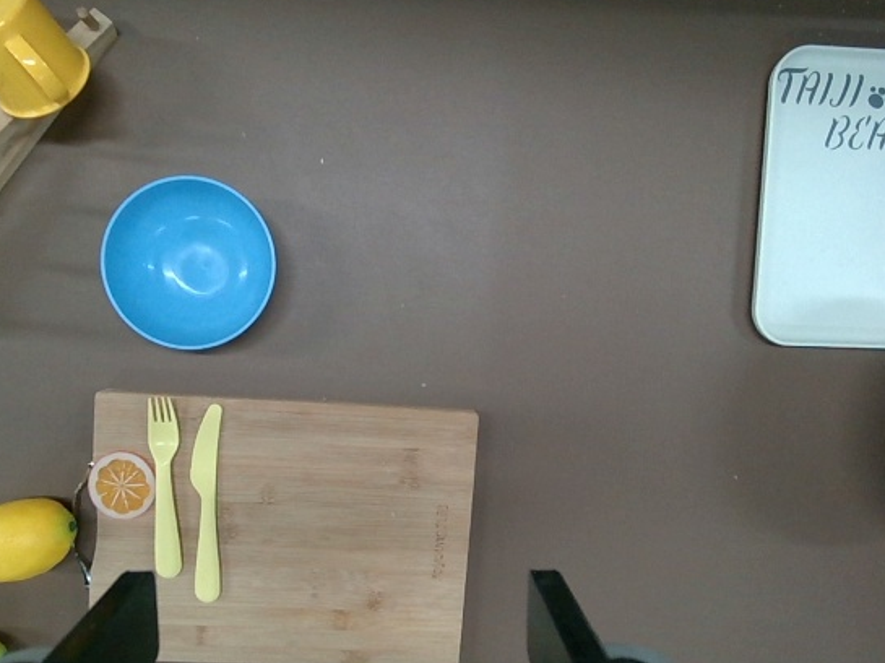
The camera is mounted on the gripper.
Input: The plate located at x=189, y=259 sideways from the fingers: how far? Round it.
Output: 15cm left
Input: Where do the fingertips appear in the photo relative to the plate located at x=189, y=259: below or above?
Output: below
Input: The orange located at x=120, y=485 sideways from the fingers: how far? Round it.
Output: 21cm left
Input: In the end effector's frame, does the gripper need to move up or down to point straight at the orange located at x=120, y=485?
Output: down
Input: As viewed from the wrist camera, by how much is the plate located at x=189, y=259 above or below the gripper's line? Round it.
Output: 10cm up
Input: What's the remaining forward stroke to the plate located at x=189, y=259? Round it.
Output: approximately 37cm
